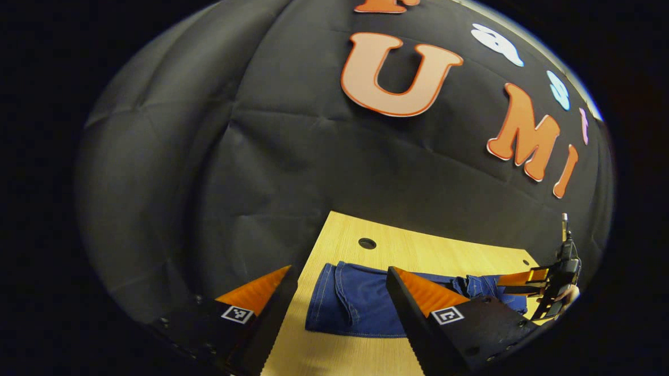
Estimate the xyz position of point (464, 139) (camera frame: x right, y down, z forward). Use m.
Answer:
(0.111, -0.048, 0.123)

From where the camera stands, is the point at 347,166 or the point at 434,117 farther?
the point at 347,166

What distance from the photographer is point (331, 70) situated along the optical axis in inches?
5.25

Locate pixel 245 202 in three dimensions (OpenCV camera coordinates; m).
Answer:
(-0.093, 0.016, 0.173)

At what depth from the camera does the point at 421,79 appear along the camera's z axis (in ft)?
0.355

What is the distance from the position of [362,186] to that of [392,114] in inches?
3.30

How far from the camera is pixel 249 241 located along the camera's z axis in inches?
7.30

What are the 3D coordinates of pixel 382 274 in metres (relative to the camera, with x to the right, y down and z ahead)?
(0.035, 0.074, 0.119)

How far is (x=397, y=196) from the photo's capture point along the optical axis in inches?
6.84

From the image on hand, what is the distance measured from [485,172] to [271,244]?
243 mm

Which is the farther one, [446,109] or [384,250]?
[384,250]

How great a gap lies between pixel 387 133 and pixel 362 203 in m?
0.085

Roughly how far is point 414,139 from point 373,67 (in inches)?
3.26

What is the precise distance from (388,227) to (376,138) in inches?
4.32

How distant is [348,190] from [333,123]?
77 millimetres

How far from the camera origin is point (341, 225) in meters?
0.182

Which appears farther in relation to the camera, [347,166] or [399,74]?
[347,166]

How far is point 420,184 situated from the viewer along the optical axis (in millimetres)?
159

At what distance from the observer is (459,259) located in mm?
146

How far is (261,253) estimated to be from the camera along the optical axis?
18.8cm

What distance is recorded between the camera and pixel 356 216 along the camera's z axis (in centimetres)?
19.9
